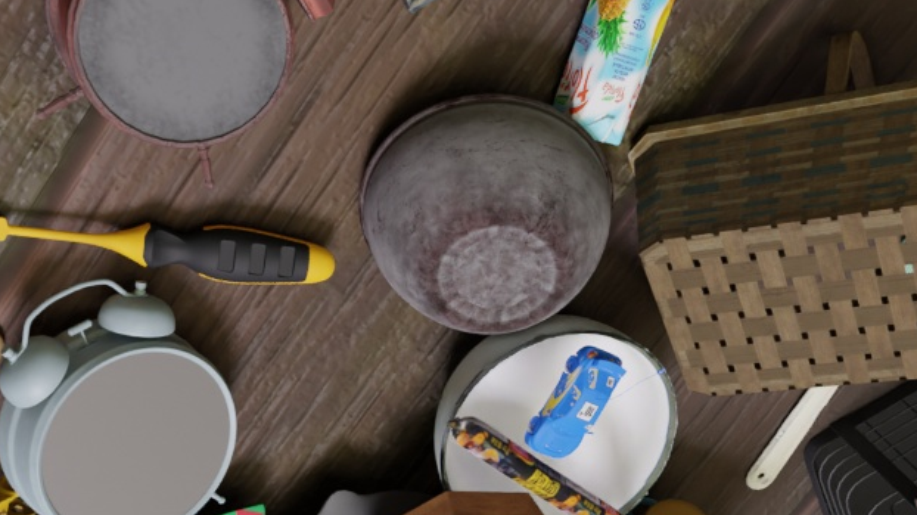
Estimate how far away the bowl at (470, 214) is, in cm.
74.8
